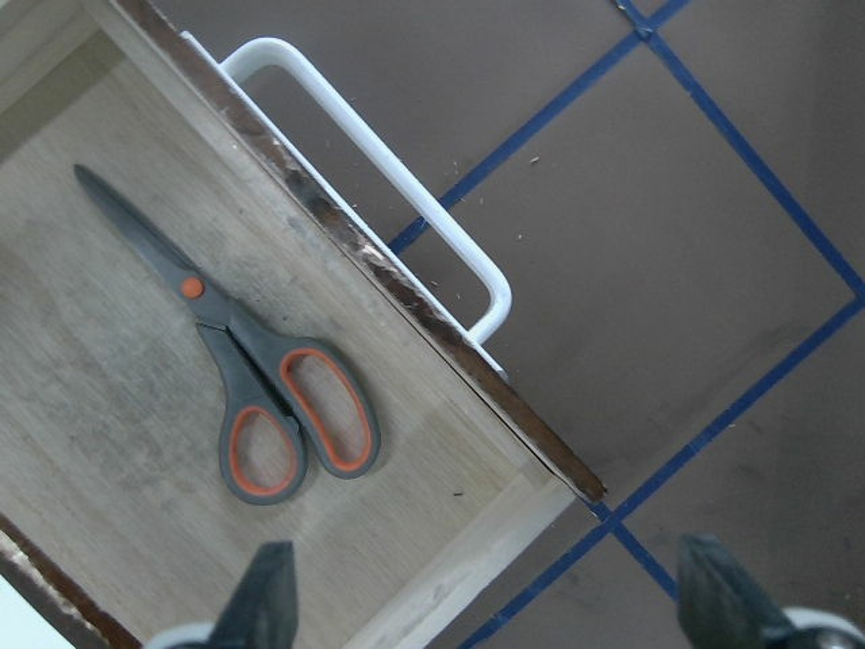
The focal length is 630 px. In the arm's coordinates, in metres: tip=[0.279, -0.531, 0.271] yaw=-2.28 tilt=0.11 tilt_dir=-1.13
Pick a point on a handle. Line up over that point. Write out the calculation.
Handle: at (248, 402)
Where the gripper would land: (448, 442)
Gap right in the picture ≈ -0.095 m
Gap up in the picture ≈ 0.024 m
Picture right, in the arm's axes = (cos(yaw), sin(yaw)) = (cos(-2.28), sin(-2.28)) = (-0.651, -0.759)
Picture up, in the arm's axes = (-sin(yaw), cos(yaw)) = (0.759, -0.651)
Move = gap right * picture right + gap up * picture up = -0.095 * (-0.651, -0.759) + 0.024 * (0.759, -0.651) = (0.080, 0.056) m
Goal = tip + move = (0.279, -0.531) + (0.080, 0.056) = (0.359, -0.475) m
Distance to move = sqrt(0.080^2 + 0.056^2) = 0.098 m
Lined up before the move (within 0.02 m)? 0.098 >= 0.02, so no
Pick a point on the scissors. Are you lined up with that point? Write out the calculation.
Scissors: at (257, 358)
Where the gripper would land: (448, 442)
Gap right in the picture ≈ -0.090 m
Gap up in the picture ≈ 0.045 m
Picture right, in the arm's axes = (cos(yaw), sin(yaw)) = (cos(-2.28), sin(-2.28)) = (-0.651, -0.759)
Picture up, in the arm's axes = (-sin(yaw), cos(yaw)) = (0.759, -0.651)
Move = gap right * picture right + gap up * picture up = -0.090 * (-0.651, -0.759) + 0.045 * (0.759, -0.651) = (0.093, 0.039) m
Goal = tip + move = (0.279, -0.531) + (0.093, 0.039) = (0.372, -0.492) m
Distance to move = sqrt(0.093^2 + 0.039^2) = 0.101 m
Lined up (within 0.02 m)? 0.101 >= 0.02, so no
